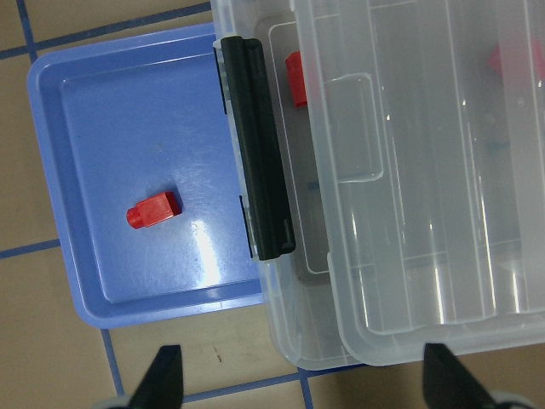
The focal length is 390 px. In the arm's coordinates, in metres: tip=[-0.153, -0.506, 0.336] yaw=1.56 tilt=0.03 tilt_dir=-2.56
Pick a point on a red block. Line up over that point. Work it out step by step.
Red block: pixel (162, 206)
Spot straight below the gripper: (292, 257)
Offset right in the picture ≈ -0.151 m
Offset up in the picture ≈ 0.031 m
Picture right, in the arm's axes = (cos(yaw), sin(yaw)) = (cos(1.56), sin(1.56)) = (0.011, 1.000)
Picture up, in the arm's axes = (-sin(yaw), cos(yaw)) = (-1.000, 0.011)
Move = offset right × picture right + offset up × picture up = -0.151 × (0.011, 1.000) + 0.031 × (-1.000, 0.011) = (-0.033, -0.151) m
New position = tip + move = (-0.153, -0.506) + (-0.033, -0.151) = (-0.186, -0.657) m
Distance to move = √((-0.033)² + (-0.151)²) = 0.155 m
Already lined up (within 0.02 m)? 0.155 ≥ 0.02, so no
